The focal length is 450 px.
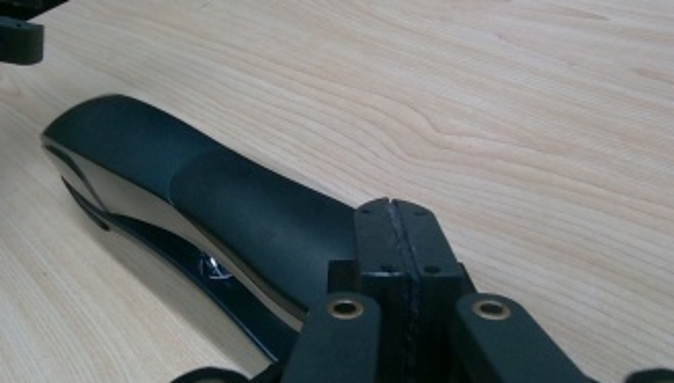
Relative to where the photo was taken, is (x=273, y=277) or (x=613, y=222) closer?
(x=273, y=277)

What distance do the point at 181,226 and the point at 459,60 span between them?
21.4 cm

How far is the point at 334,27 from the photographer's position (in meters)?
0.36

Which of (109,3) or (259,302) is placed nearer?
(259,302)

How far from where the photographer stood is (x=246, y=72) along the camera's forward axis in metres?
0.33

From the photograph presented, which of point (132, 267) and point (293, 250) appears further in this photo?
point (132, 267)

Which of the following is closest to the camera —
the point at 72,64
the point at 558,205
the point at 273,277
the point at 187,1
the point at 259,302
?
the point at 273,277

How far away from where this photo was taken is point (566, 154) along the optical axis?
8.98 inches

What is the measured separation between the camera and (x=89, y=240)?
0.795ft

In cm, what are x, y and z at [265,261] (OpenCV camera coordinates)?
(-2.4, 2.3, 14.7)

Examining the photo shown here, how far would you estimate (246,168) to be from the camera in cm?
18.0

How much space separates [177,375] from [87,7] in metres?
0.43

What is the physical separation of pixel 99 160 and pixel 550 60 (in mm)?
266

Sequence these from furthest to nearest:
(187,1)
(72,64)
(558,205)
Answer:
(187,1)
(72,64)
(558,205)

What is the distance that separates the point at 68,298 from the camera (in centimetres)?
21.8

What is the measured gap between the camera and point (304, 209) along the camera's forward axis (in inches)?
6.26

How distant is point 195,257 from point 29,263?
10.6cm

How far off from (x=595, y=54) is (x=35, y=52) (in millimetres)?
333

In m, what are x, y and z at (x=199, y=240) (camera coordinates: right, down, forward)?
(-0.054, 0.020, 0.177)

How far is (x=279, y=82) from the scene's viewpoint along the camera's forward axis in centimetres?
31.7

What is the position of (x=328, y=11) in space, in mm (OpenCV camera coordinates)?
(-7, -150, 378)

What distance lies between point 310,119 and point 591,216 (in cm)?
16.7

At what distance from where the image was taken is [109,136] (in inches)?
8.10
